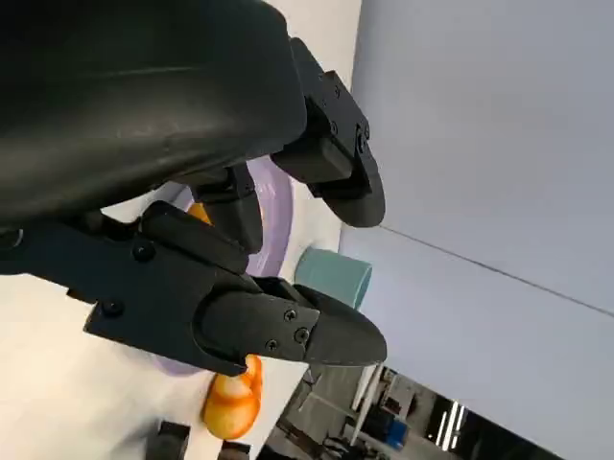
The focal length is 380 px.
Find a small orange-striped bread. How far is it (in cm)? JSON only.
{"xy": [231, 409], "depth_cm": 41.4}
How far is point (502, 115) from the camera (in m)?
0.451
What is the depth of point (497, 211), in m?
0.518
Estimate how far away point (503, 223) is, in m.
0.524
